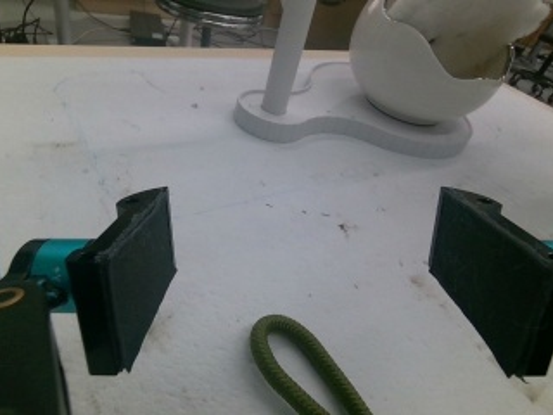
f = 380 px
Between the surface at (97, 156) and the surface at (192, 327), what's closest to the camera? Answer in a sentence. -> Of the two, the surface at (97, 156) and the surface at (192, 327), the one nearest the camera is the surface at (192, 327).
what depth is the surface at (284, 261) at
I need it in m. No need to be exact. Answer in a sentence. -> The distance from the camera to the surface at (284, 261) is 0.19 metres.
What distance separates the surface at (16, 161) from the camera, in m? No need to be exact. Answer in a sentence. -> The surface at (16, 161) is at a depth of 0.20 metres.
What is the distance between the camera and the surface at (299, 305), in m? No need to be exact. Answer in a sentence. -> The surface at (299, 305) has a depth from the camera of 0.18 metres.
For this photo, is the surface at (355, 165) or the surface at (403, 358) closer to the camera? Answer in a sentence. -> Of the surface at (355, 165) and the surface at (403, 358), the lower depth value goes to the surface at (403, 358).
